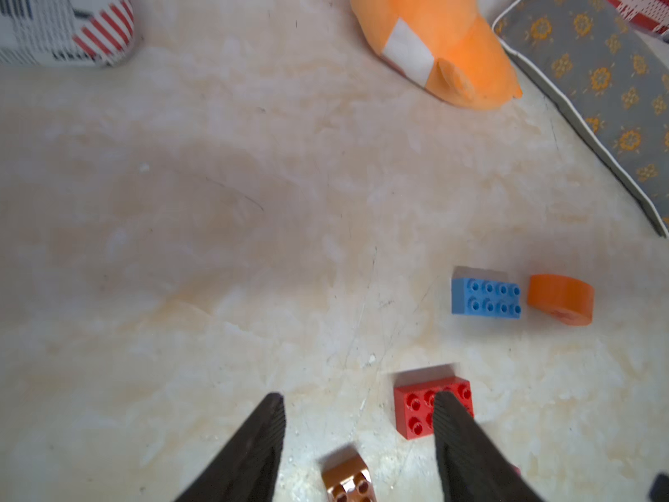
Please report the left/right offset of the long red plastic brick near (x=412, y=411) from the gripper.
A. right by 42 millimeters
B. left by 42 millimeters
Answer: A
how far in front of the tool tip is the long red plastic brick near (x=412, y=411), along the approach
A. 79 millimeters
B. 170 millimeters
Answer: A
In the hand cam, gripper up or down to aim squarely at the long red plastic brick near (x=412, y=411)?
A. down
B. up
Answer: A
